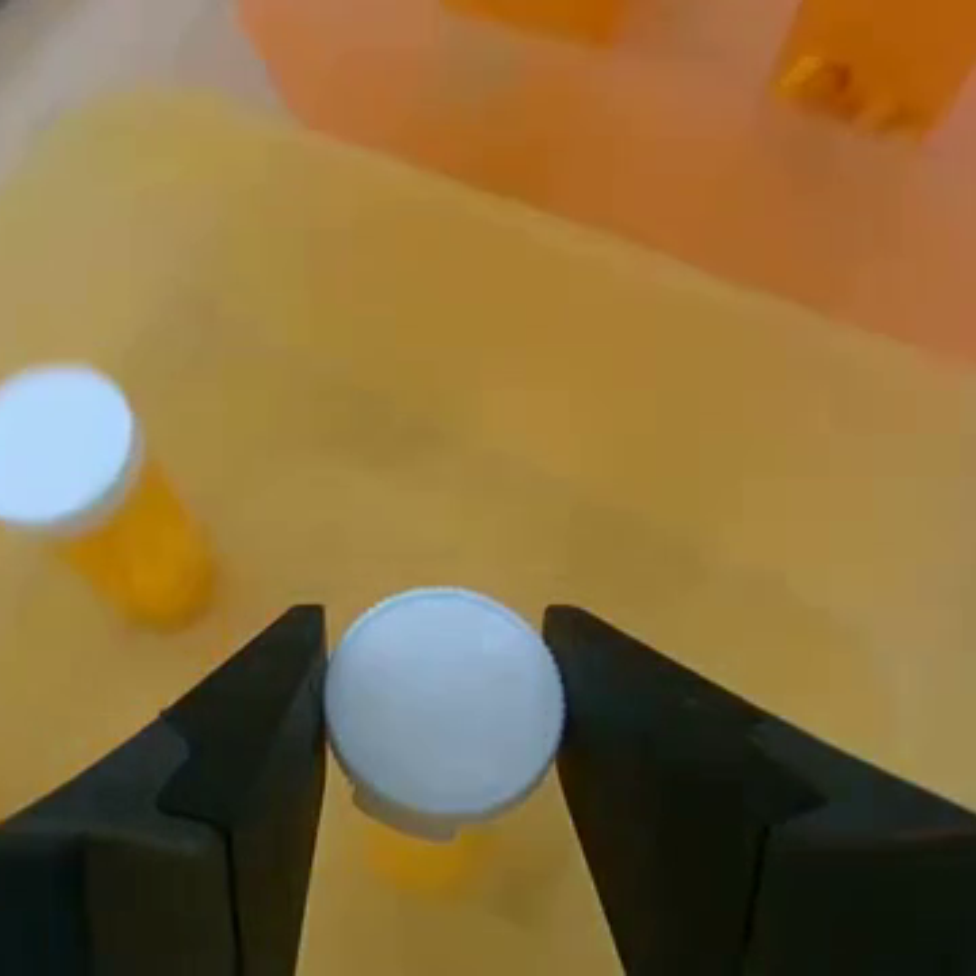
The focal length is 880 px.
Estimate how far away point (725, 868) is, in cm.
6.4
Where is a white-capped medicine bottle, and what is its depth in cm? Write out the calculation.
Pixel: (437, 711)
Opposite edges: (367, 815), (510, 611)
Size in pixels = √((510 − 367)² + (815 − 611)²) = 249 px
Real size ≈ 2.7 cm
Distance from the camera = focal length × real size ÷ size in pixels = 880 × 2.7 ÷ 249 = 9.5 cm
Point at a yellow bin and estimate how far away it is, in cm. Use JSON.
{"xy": [787, 543], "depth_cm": 17.8}
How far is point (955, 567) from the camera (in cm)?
17.4
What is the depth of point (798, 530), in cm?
18.0
